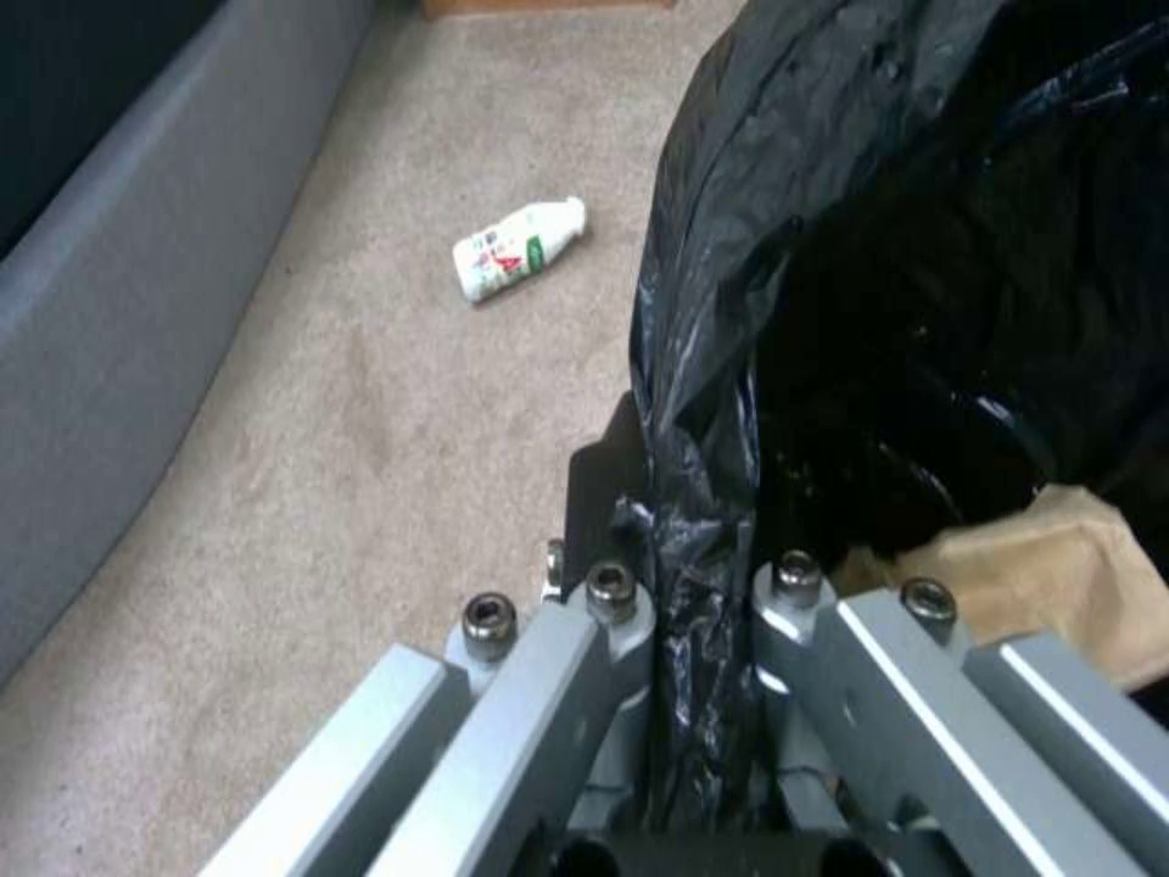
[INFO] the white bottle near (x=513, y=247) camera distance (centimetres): 62.3
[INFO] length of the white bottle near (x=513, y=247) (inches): 5.7
